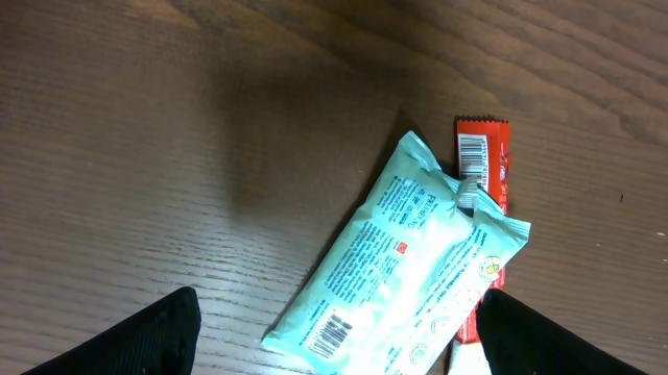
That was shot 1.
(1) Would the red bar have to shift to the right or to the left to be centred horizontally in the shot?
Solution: Left
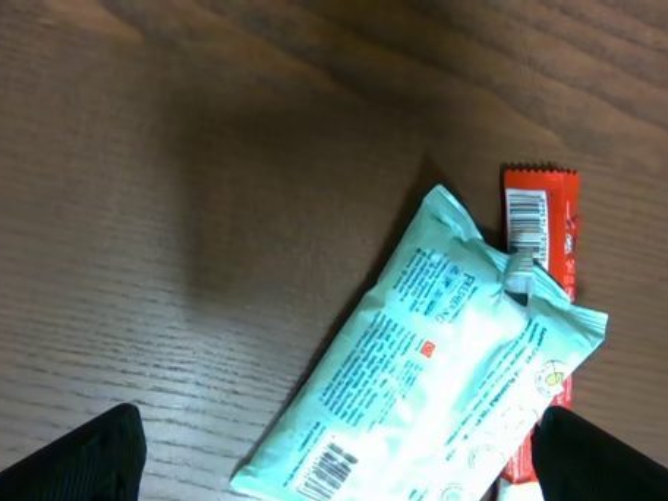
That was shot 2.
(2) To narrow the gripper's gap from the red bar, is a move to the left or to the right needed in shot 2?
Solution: Right
